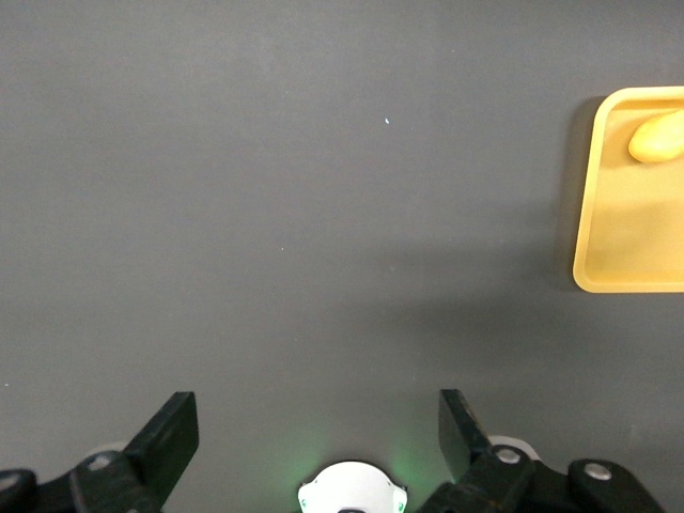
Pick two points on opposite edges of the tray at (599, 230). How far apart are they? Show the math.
Real size: about 26.0 cm
Edges: (628, 88), (628, 292)
Size in the image = 292 - 88 = 204 px
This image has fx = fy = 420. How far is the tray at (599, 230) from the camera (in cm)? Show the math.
Depth = focal length * real size / size in the image = 420 * 26.0 / 204 = 53.5 cm
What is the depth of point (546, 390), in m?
0.641
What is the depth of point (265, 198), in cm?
57.2
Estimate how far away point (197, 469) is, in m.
0.714
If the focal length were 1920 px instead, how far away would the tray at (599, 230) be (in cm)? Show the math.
Depth = focal length * real size / size in the image = 1920 * 26.0 / 204 = 244.7 cm
